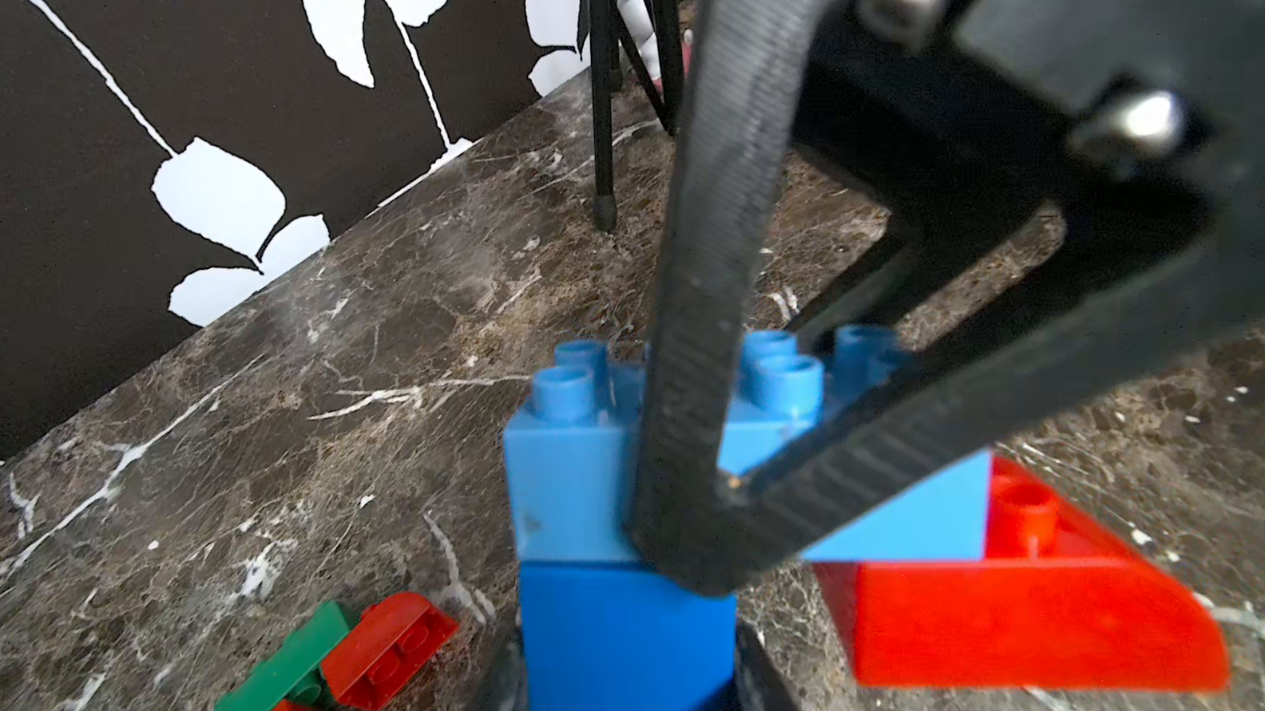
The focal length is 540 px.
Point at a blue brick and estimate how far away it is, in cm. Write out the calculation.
Location: (628, 642)
Edges: (528, 671), (729, 684)
Size in the image = √((729 − 528)² + (684 − 671)²) = 201 px
Actual size ≈ 3.0 cm
Distance from the camera = focal length × actual size ÷ size in the image = 540 × 3.0 ÷ 201 = 8.1 cm
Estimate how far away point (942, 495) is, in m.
0.066
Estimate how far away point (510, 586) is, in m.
0.262
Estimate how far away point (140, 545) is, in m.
0.323
